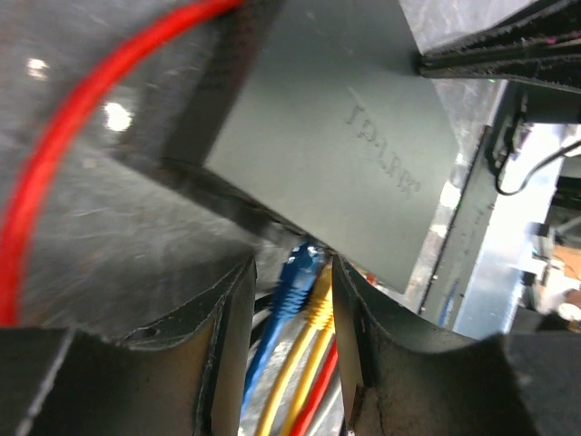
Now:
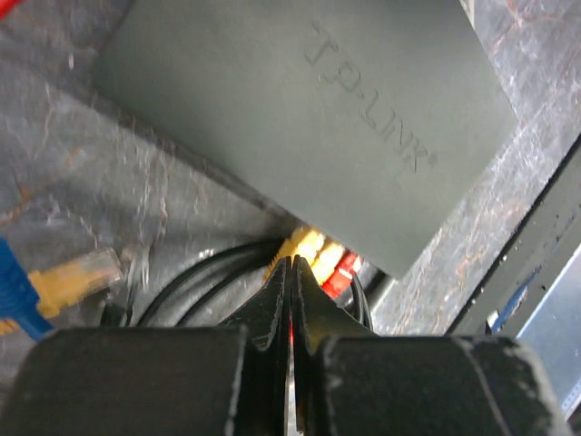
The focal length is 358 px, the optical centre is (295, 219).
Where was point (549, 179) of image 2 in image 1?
[455, 206]
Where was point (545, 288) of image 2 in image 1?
[462, 295]
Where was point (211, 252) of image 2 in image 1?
hidden
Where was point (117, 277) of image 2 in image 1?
hidden
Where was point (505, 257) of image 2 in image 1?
[435, 276]
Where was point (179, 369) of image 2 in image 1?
on the gripper
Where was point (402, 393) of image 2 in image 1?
on the gripper
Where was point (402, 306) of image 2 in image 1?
hidden
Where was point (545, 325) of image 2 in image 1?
[465, 327]
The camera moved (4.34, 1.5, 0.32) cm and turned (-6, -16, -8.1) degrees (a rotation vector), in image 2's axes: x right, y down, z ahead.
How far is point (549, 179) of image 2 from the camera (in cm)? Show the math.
Match in image 1: (455, 206)
Lens distortion: small
Corrected for the turn = (455, 206) rotated by (6, 16, 8.1) degrees = (601, 197)
Parallax in x = 601 − 549 = 52 px
Pixels from centre = 601 − 295 = 306 px
Depth = (focal length × move right − pixels from centre × move ahead) / parallax = (358 × 4.34 − 306 × 0.32) / 52 = (1553.72 − 97.92) / 52 = 1455.8 / 52 = 28.0 cm
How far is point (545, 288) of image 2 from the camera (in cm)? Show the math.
Match in image 1: (462, 295)
Lens distortion: small
Corrected for the turn = (462, 295) rotated by (6, 16, 8.1) degrees = (587, 301)
Parallax in x = 587 − 545 = 42 px
Pixels from centre = 587 − 295 = 292 px
Depth = (focal length × move right − pixels from centre × move ahead) / parallax = (358 × 4.34 − 292 × 0.32) / 42 = (1553.72 − 93.44) / 42 = 1460.28 / 42 = 34.8 cm
